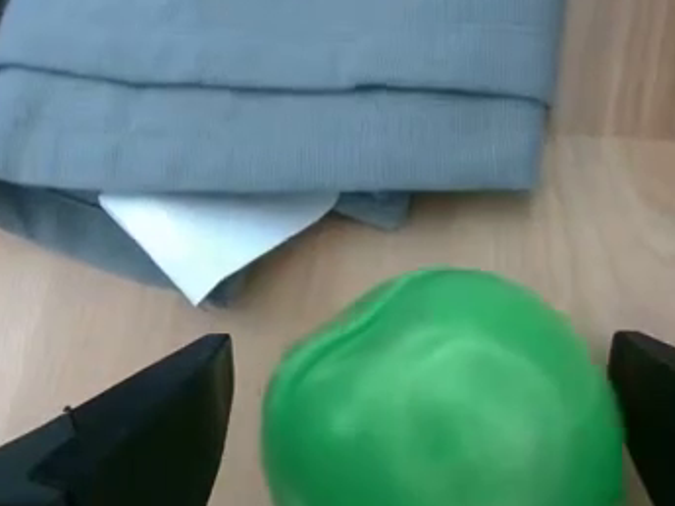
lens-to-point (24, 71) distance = 6 inches
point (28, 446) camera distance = 3 inches
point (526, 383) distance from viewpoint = 3 inches
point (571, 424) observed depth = 3 inches
